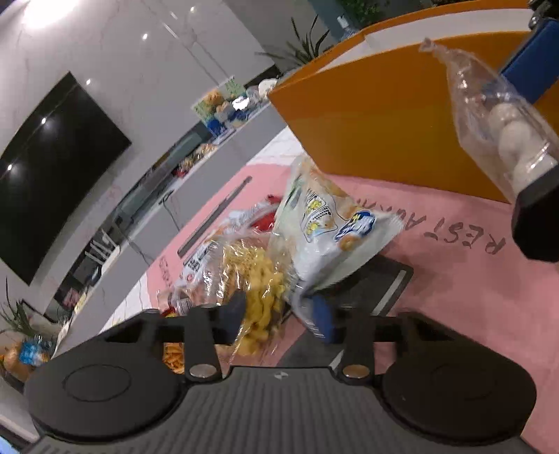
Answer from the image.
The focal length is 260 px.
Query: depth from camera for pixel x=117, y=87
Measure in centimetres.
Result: It's 121.2 centimetres away.
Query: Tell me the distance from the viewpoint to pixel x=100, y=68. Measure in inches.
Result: Roughly 43.5 inches from the viewpoint.
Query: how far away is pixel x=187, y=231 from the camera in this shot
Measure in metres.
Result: It's roughly 0.461 metres from the lens.
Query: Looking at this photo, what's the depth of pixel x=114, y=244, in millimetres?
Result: It's roughly 1410 millimetres from the lens.
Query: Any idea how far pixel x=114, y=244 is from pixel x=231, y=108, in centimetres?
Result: It comes to 114.7 centimetres.
